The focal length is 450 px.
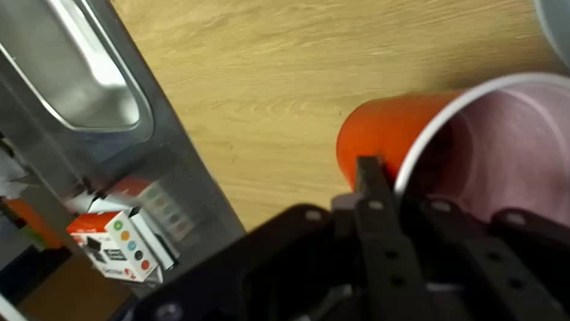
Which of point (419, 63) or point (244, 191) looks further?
point (244, 191)

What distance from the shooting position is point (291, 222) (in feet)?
0.383

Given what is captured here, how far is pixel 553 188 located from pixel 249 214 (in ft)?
1.800

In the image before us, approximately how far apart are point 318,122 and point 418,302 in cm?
41.1

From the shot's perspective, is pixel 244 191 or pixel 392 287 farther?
pixel 244 191

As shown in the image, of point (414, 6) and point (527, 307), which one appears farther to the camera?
point (414, 6)

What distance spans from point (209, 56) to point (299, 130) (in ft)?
0.442

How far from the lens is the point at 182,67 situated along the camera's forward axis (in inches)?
21.75

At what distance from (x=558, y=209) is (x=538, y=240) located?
7.6 centimetres

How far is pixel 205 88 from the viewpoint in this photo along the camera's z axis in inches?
21.80

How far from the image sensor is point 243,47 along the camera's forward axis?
1.561 ft

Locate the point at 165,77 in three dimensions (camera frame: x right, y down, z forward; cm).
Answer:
(-15.7, -10.9, 58.4)

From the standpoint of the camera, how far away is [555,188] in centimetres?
17.5

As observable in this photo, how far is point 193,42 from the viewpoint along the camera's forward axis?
1.683 ft

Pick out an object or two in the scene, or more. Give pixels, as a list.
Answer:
- orange cup (381, 123)

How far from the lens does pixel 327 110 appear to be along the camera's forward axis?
0.468m

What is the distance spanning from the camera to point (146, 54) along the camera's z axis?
1.877 feet

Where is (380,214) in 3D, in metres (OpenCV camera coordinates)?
(0.026, 0.015, 0.123)
